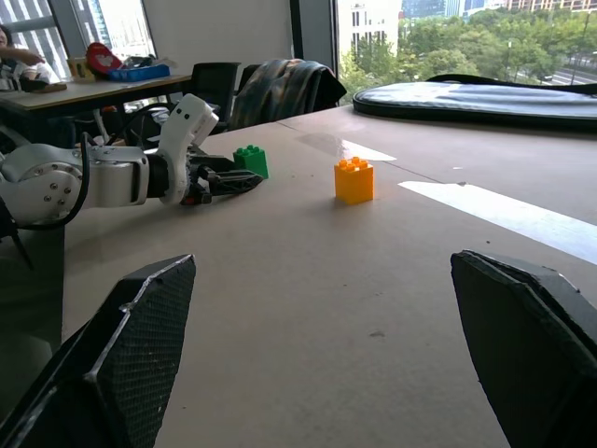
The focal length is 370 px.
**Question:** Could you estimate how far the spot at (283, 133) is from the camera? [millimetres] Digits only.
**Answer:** 681

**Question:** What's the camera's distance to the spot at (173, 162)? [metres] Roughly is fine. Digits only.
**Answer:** 0.39

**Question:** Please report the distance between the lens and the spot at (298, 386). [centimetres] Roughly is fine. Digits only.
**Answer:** 21

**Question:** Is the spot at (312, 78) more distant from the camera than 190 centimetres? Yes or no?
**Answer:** No

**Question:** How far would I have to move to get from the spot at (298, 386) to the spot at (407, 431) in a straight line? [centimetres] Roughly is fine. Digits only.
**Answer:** 6

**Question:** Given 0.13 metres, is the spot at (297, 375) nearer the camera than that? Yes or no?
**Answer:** No

